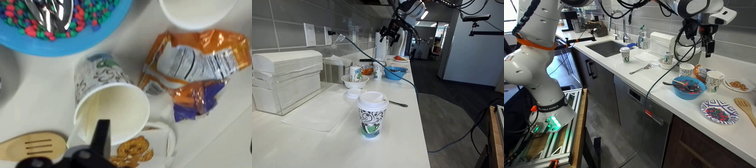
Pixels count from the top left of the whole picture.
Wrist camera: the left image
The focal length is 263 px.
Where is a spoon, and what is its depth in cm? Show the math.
Pixel: (63, 4)
Endpoints: (26, 4), (73, 4)
Apparent size = 73 - 26 = 47 px
Actual size ~ 4.6 cm
Depth = focal length * actual size / apparent size = 263 * 4.6 / 47 = 25.7 cm
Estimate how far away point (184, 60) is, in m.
0.338
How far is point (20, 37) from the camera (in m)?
0.278
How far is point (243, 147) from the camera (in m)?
0.509
